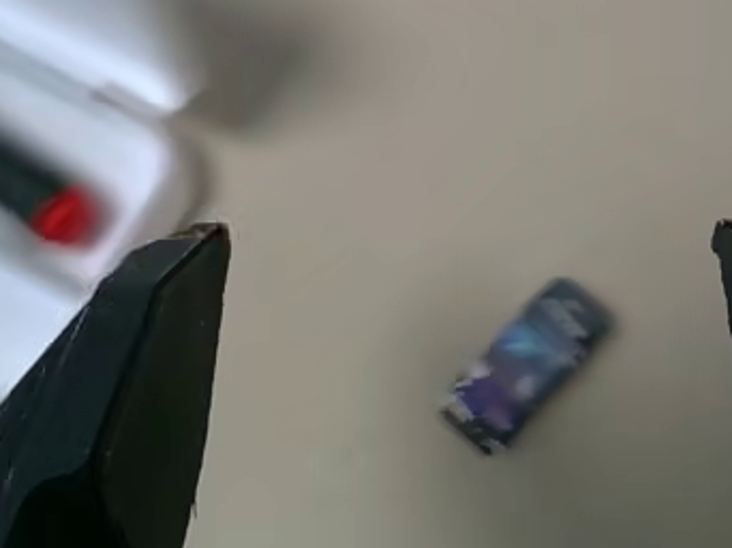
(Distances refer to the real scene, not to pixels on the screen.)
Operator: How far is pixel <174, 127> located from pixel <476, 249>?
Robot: around 8.8cm
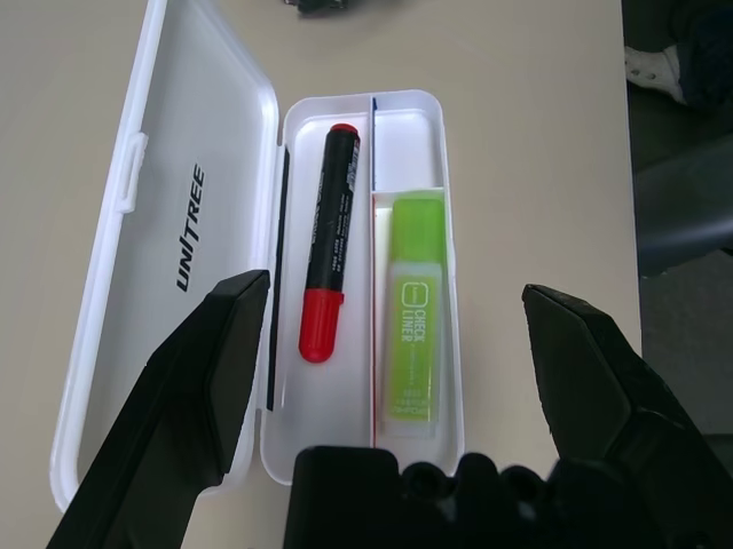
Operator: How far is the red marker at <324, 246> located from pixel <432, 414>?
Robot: around 9.1cm
